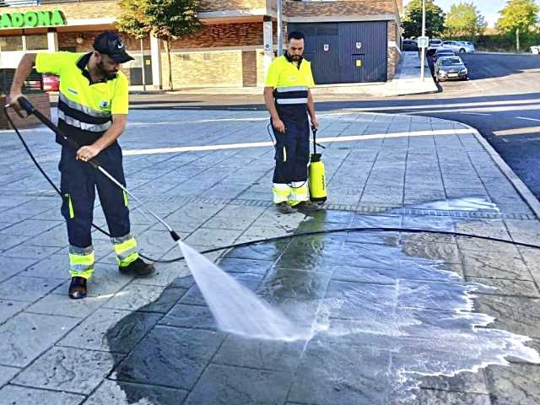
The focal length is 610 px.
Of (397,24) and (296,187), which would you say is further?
(397,24)

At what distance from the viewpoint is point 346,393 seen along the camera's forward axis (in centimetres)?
317

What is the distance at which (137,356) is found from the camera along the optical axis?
3.59 meters

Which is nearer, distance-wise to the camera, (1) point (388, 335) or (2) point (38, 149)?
(1) point (388, 335)

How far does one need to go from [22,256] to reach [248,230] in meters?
2.11

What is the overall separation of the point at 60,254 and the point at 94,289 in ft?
3.23

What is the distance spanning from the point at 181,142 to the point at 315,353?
942cm

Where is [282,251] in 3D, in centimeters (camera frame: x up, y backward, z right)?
(-44, -549, 11)

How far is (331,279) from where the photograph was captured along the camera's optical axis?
15.7 ft

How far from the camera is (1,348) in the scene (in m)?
3.69

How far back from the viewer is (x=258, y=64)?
124ft

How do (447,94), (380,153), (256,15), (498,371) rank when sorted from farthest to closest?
1. (256,15)
2. (447,94)
3. (380,153)
4. (498,371)

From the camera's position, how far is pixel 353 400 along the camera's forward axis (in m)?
3.10

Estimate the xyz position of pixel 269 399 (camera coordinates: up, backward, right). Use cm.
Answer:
(-100, -312, 0)

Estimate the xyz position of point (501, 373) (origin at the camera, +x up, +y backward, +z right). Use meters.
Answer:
(-0.94, -3.37, 1.28)

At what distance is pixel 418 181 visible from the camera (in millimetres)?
8344

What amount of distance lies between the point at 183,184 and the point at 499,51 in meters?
70.6

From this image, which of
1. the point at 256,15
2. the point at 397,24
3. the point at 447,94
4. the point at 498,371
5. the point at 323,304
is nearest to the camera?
the point at 498,371

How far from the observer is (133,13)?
3512 centimetres

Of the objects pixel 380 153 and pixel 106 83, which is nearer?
pixel 106 83

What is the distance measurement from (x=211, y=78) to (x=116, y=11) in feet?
23.3

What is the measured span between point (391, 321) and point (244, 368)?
1.13 meters

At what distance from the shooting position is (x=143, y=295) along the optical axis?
4.50 metres
